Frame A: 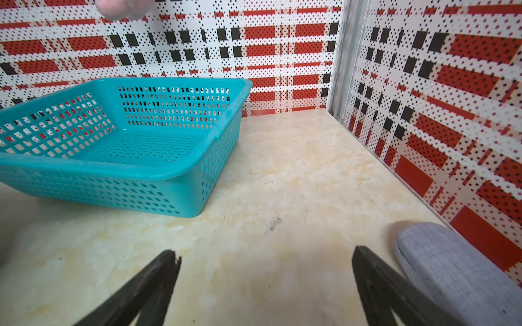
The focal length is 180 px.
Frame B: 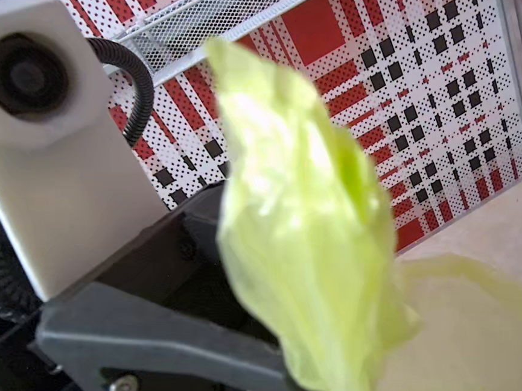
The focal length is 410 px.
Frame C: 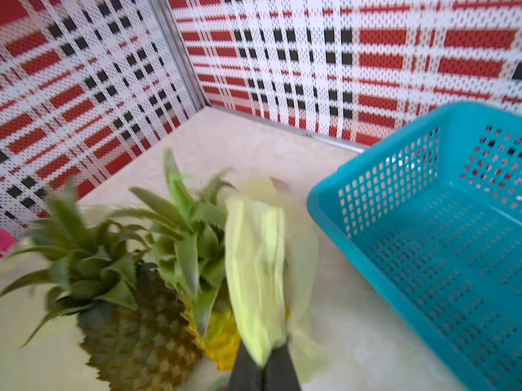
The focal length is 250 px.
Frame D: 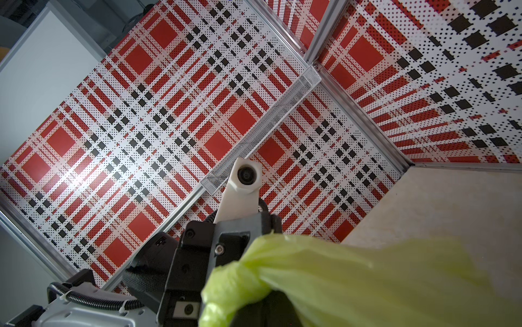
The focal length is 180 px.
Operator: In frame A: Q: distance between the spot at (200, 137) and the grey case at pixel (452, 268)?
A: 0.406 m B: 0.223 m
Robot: A
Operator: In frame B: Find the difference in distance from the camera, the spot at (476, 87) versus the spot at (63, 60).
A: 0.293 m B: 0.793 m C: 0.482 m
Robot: C
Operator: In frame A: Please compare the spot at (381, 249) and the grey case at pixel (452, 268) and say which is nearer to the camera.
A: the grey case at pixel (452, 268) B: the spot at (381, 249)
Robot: A
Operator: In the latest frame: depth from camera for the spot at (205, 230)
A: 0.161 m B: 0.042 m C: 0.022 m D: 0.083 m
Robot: A
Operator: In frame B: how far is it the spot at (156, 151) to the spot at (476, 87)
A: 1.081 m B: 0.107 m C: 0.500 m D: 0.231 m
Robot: C
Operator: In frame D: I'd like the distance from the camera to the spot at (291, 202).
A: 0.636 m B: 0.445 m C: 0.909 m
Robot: A
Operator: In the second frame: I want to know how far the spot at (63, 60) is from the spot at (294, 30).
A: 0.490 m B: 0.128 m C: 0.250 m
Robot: A
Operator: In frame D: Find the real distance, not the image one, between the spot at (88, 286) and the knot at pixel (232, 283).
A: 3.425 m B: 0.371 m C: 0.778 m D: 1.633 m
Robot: B
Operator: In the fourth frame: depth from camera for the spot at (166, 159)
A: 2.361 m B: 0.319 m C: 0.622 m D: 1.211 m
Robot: C
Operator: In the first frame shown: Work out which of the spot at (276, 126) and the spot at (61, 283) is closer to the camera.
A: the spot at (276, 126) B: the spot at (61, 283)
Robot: B
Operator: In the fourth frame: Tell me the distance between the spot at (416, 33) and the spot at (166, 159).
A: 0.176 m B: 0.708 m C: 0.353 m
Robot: B
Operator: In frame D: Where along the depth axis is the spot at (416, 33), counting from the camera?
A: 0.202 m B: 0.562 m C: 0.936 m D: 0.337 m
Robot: D
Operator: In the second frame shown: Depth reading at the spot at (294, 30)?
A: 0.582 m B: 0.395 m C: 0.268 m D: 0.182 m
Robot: A
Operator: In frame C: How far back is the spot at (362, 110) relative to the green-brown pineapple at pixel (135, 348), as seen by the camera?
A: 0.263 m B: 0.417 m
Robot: A
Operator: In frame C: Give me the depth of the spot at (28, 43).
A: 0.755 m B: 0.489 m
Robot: B
